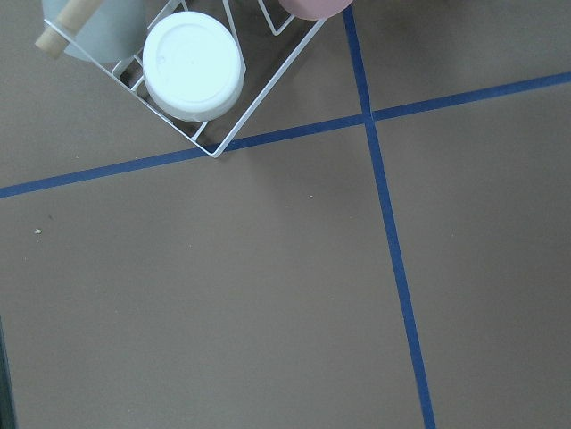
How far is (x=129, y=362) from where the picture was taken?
0.41 m

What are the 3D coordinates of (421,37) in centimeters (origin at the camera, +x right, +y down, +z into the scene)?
(13.1, -17.4, 40.1)

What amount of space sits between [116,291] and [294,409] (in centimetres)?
20.9

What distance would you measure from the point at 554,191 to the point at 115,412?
47.4 centimetres

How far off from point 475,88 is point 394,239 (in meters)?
0.16

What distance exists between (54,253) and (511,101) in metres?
0.47

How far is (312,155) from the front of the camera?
405 millimetres

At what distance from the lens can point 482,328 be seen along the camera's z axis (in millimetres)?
389

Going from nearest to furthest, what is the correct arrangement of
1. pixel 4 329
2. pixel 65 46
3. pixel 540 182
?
pixel 65 46
pixel 540 182
pixel 4 329

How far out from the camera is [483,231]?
392mm

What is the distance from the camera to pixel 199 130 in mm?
409

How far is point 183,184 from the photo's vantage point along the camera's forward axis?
41.2 centimetres

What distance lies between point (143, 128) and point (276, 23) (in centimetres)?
16.8

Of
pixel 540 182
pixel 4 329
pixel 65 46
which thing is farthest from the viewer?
pixel 4 329

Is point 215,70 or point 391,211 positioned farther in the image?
point 391,211

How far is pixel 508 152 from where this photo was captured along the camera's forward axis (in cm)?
39.2

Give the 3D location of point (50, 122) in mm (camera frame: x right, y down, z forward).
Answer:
(-241, -96, 423)

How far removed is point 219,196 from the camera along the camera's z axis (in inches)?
16.13

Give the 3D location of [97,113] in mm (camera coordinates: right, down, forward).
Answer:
(-191, -105, 420)

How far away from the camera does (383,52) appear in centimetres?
40.3

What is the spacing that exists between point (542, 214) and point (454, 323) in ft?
0.43
